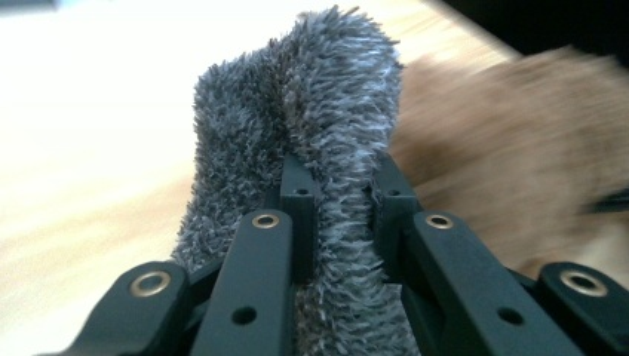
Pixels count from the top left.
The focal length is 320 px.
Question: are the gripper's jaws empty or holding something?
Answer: they're holding something, with fuzzy material pinched between them.

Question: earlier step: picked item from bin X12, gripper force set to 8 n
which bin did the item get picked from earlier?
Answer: bin X12

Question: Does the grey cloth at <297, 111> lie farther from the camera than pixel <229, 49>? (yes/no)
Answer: no

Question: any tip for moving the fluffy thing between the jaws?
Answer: keep it pinched and lift slowly

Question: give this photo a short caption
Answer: gripper holding fuzzy grey fabric

